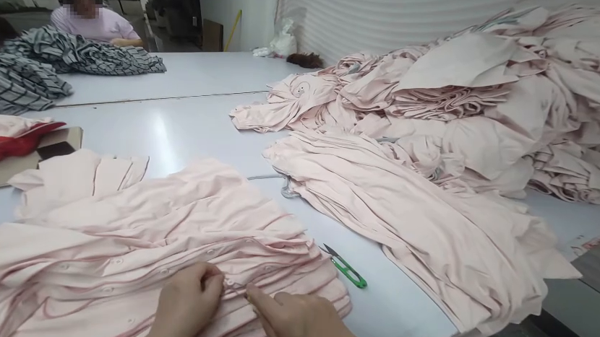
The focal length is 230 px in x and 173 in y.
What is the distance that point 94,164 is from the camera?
476 millimetres

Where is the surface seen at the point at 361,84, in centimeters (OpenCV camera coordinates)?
(19.3, -36.5, 78.0)

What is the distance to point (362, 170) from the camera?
563 mm

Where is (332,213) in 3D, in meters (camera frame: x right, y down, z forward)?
(0.066, 0.131, 0.522)

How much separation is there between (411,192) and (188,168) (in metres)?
0.519

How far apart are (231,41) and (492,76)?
107.57 inches

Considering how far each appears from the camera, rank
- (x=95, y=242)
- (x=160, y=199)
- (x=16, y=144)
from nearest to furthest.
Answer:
(x=95, y=242) → (x=160, y=199) → (x=16, y=144)

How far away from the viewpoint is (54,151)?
0.535 m

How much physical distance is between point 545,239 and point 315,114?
0.708 meters

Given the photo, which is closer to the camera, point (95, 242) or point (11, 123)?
point (95, 242)

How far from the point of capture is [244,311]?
0.318m

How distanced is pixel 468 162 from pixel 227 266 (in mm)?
626

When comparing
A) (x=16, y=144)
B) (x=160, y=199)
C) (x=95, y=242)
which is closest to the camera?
(x=95, y=242)

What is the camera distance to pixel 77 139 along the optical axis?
0.588 meters

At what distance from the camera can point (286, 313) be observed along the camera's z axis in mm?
253

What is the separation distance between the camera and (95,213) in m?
0.326

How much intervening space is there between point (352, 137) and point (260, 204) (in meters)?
0.334

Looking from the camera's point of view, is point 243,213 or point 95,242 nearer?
point 95,242

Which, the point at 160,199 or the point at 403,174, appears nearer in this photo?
the point at 160,199

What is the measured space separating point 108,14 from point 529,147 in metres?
2.475

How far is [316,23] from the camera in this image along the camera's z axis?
1.655 metres

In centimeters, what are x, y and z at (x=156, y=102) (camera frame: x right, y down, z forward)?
(-119.6, -73.8, 168.8)

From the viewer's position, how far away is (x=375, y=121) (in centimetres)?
81.8
